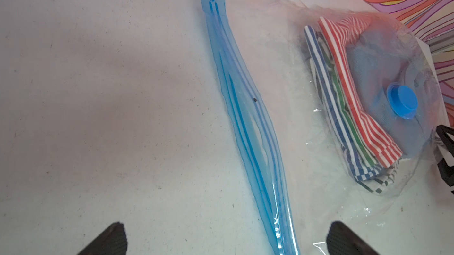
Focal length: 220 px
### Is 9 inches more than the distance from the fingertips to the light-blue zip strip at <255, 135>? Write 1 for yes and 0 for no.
1

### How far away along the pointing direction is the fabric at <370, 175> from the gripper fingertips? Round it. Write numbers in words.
six inches

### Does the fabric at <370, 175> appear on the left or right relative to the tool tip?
right

